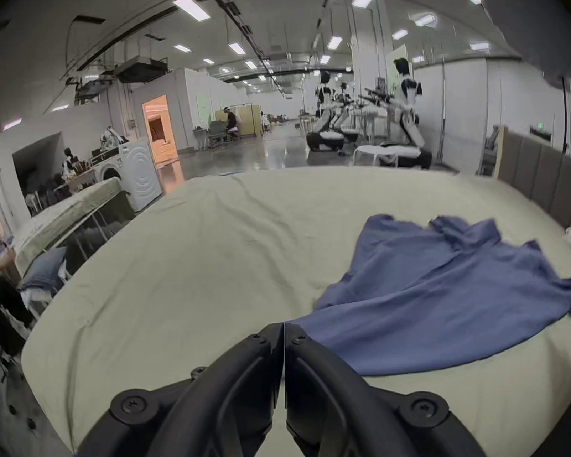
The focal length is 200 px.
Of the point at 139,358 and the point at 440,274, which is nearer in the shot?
the point at 139,358

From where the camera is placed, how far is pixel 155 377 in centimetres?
18.9

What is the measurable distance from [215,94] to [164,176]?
4.972m

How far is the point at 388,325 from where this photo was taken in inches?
8.93

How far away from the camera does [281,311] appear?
11.18 inches

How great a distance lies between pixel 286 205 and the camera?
60.2 cm

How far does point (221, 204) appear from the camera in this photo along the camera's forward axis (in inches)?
26.12

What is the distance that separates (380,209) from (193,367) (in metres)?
0.568

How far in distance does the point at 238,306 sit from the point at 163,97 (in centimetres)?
818.6

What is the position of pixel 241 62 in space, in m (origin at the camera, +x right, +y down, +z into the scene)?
(-1.649, -6.426, 6.015)

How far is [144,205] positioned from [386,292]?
104.90 inches

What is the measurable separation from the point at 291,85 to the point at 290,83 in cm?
9.1

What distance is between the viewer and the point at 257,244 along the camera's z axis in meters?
0.440

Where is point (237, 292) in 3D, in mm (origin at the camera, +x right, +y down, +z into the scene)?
(-81, 109, 324)

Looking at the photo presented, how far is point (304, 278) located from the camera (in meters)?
0.340

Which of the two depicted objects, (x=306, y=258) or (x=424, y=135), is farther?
(x=424, y=135)

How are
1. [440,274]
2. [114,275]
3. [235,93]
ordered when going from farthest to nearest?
[235,93]
[114,275]
[440,274]

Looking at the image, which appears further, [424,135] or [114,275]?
[424,135]

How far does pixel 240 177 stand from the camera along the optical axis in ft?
3.047

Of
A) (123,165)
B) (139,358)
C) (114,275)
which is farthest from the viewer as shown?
(123,165)

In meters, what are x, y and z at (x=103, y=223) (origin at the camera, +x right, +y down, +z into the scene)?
(-1.752, -0.076, 1.437)

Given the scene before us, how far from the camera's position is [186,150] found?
20.996ft

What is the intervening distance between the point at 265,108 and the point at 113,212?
7171 millimetres
